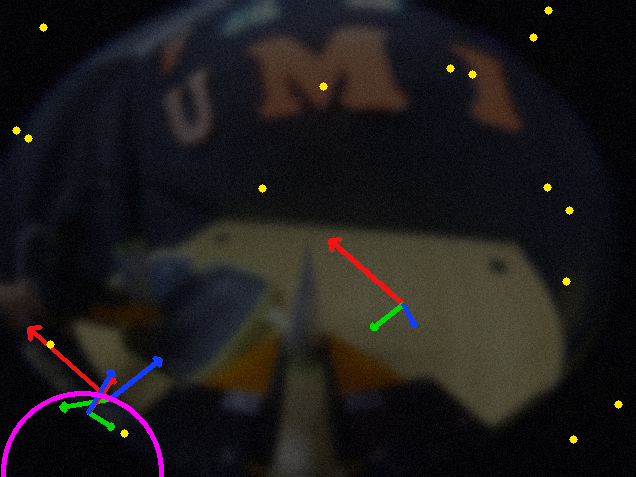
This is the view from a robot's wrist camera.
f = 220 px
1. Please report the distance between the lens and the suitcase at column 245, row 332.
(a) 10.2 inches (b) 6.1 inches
(a) 10.2 inches
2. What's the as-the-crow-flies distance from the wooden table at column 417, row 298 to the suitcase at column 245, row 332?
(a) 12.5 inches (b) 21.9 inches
(a) 12.5 inches
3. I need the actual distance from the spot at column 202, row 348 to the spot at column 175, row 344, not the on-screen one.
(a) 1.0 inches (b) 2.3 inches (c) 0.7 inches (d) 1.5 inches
(b) 2.3 inches
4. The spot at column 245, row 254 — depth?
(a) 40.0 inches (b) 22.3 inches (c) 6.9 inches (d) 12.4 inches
(b) 22.3 inches
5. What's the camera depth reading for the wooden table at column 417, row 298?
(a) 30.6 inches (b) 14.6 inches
(b) 14.6 inches
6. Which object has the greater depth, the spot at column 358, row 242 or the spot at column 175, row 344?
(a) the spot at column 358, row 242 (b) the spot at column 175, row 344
(a) the spot at column 358, row 242
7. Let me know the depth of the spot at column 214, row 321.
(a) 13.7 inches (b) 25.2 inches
(a) 13.7 inches
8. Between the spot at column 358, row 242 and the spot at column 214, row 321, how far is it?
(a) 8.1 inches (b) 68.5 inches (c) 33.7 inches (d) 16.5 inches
(d) 16.5 inches
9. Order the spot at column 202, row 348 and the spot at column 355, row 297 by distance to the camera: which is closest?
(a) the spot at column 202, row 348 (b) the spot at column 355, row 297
(a) the spot at column 202, row 348
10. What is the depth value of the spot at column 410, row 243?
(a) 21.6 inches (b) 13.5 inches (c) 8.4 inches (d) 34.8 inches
(a) 21.6 inches
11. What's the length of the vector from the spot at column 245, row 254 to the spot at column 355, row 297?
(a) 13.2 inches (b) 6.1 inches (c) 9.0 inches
(a) 13.2 inches
